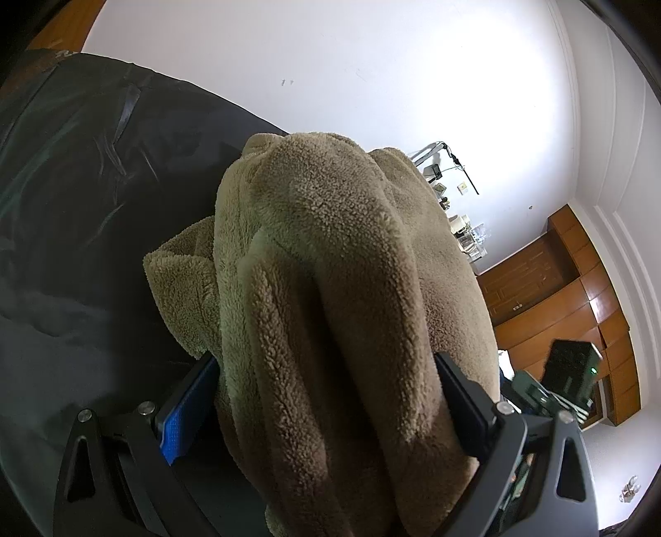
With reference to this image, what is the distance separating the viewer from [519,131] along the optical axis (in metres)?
1.411

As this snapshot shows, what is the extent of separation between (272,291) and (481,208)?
110.08 inches

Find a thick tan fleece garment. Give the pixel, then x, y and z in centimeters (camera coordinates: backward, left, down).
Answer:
(330, 289), at (-8.2, -0.1, 0.2)

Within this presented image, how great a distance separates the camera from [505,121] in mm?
1346

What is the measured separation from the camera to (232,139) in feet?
0.771

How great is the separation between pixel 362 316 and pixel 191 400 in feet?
0.230

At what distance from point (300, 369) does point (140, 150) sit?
0.203 meters

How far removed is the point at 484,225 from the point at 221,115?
2999mm

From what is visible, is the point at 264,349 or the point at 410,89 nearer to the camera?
the point at 264,349

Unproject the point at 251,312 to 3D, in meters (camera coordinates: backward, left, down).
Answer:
(-0.080, 0.025, 0.010)

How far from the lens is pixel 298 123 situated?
132.2cm

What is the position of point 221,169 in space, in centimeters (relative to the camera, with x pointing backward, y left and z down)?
(-20.3, 9.5, -10.2)

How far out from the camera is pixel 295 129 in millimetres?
1356

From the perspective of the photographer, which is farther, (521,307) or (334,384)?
(521,307)

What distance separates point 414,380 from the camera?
0.239 feet

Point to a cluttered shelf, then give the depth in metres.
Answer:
[459, 215], 2.298 metres

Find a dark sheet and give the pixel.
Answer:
(83,186)

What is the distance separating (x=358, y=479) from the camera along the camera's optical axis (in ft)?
0.245

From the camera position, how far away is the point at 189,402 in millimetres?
78

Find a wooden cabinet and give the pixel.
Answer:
(578, 298)

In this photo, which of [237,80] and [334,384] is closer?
[334,384]
